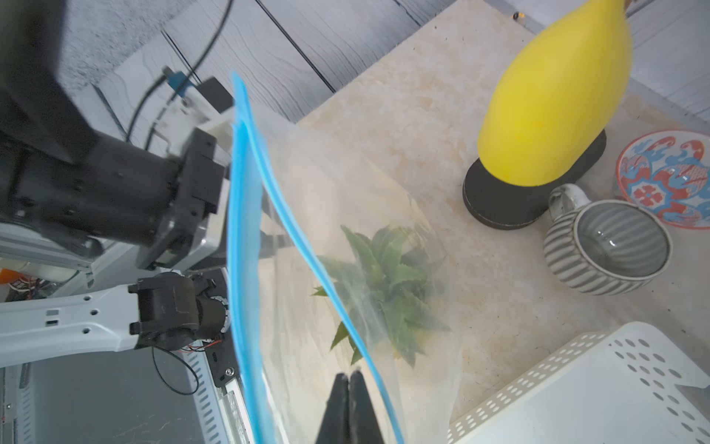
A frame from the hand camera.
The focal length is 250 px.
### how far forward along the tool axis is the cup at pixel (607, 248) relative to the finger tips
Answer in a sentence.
Projected onto the approach axis, the distance from the fingertips to the cup at pixel (607, 248) comes to 7.2 inches.

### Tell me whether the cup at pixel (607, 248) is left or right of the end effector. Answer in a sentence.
With respect to the fingers, the cup at pixel (607, 248) is located on the right.

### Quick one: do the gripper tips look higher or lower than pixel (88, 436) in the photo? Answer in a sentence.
The gripper tips are higher in the photo.

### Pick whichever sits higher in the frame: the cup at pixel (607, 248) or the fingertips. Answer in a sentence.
The cup at pixel (607, 248) is higher in the frame.

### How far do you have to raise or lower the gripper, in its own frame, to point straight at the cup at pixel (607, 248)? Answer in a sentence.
The up/down offset of the cup at pixel (607, 248) from the tool axis, in gripper coordinates, is 2.0 inches down.

